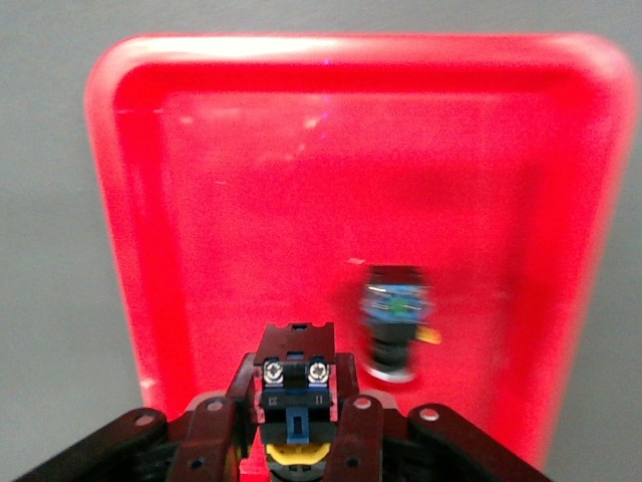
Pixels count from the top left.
Of the two, the button located at (x=292, y=387) and the point at (x=455, y=210), the one nearest the camera is the button located at (x=292, y=387).
The camera is separated from the point at (x=276, y=465) by 127 millimetres.
The camera sees the point at (x=458, y=312) at a depth of 254 millimetres.
The camera is separated from the point at (x=31, y=214) by 238 millimetres.
